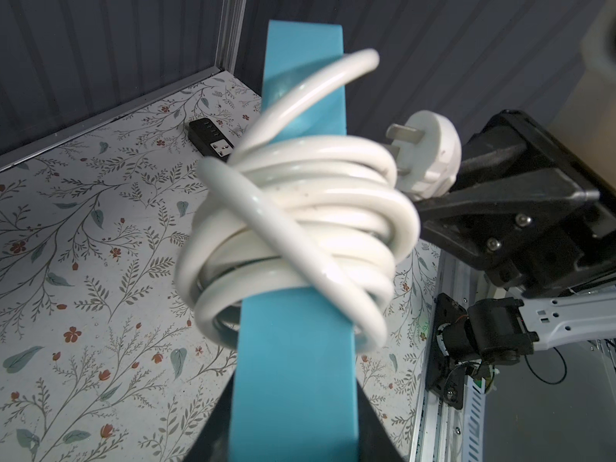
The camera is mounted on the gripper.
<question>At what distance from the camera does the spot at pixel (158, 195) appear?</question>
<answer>~16.5 inches.</answer>
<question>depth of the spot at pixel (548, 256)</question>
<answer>~5.9 inches.</answer>
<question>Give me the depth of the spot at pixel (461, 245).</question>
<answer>~6.5 inches.</answer>
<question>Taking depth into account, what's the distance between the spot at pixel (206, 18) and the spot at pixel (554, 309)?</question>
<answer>~32.2 inches.</answer>
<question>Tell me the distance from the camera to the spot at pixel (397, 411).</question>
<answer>~16.5 inches.</answer>
